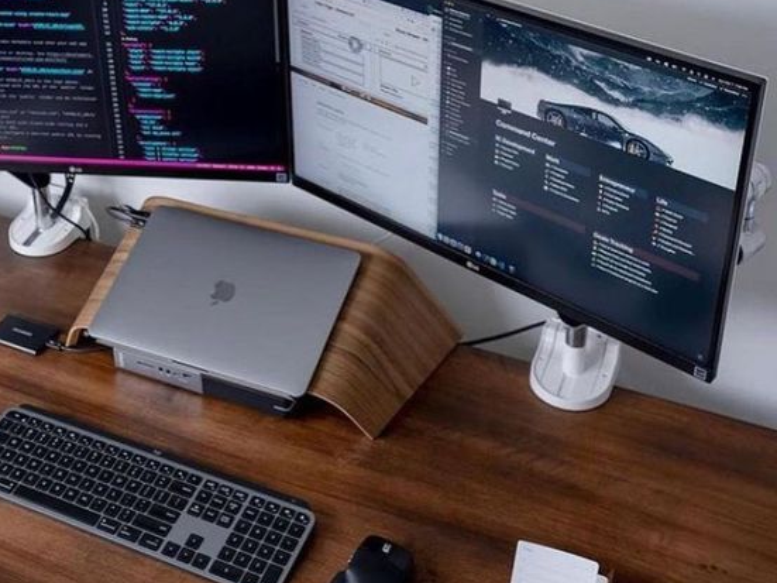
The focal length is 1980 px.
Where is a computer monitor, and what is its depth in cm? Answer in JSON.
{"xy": [523, 148], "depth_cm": 210.0}
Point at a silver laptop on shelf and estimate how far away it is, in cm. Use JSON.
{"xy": [224, 308], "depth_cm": 230.5}
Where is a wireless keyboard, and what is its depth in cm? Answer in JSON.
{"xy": [141, 500], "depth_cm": 214.9}
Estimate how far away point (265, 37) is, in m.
2.294
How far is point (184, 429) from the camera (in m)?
2.253
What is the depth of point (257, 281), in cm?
232.7
